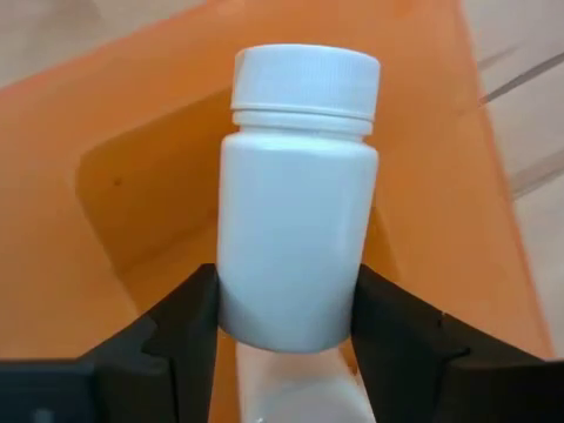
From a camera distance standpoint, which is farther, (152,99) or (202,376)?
(152,99)

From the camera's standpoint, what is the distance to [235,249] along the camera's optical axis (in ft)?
0.307

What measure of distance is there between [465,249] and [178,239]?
0.129 m

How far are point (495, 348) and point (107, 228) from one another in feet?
0.449

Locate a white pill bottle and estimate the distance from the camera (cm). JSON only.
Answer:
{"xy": [300, 201], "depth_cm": 8.8}

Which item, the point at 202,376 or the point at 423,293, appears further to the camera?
the point at 423,293

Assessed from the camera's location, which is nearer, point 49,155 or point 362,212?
point 362,212

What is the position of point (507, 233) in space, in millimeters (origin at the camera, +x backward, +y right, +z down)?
(-182, 102, 10)

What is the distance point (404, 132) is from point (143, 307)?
0.437 feet

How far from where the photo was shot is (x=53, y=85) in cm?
13.7

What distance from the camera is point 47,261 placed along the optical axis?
148 mm

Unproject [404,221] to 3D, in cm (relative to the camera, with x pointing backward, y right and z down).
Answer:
(-17.2, 5.3, 0.4)

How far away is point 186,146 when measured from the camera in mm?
150

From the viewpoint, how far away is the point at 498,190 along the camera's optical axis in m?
0.177

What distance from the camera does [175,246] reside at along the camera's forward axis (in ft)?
0.512

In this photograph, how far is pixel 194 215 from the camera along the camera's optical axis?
155 mm

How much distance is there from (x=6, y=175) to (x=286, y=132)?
12.0 centimetres

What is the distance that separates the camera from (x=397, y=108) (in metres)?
0.162
